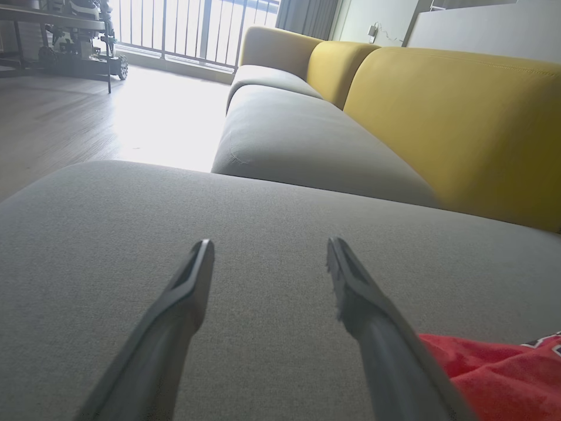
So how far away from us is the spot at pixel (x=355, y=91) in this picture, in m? 1.507
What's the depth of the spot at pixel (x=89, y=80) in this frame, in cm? 228.0
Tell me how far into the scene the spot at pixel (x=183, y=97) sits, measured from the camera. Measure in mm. 2461
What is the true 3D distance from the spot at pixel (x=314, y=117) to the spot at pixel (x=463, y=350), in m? 0.962
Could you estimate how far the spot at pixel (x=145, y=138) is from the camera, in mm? 1497
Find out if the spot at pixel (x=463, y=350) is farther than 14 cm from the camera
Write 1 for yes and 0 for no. 1
